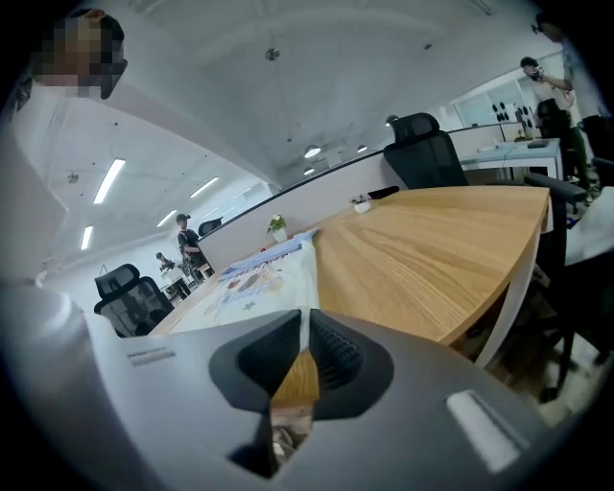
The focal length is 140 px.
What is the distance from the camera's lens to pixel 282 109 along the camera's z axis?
3018 mm

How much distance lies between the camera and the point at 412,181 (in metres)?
0.650

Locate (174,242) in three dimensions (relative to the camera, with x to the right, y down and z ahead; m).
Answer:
(-5.454, 0.071, 4.781)

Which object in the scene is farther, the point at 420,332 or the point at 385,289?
the point at 385,289

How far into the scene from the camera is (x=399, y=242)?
238 millimetres

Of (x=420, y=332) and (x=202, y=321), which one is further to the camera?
(x=202, y=321)

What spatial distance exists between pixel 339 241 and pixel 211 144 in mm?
2169

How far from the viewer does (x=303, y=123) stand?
12.917 feet

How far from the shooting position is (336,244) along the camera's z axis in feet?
1.256

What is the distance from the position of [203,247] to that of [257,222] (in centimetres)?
42.8

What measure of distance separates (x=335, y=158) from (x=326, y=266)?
720.7cm

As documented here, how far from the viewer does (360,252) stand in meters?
0.277

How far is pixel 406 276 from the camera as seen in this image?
16.0 centimetres

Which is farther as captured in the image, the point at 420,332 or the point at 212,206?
the point at 212,206

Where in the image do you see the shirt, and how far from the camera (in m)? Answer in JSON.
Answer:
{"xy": [258, 279], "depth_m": 0.376}

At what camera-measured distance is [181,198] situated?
469.4cm

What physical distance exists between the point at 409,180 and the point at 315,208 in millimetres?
549

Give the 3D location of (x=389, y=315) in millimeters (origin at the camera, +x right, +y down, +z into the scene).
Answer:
(86, 79, 129)
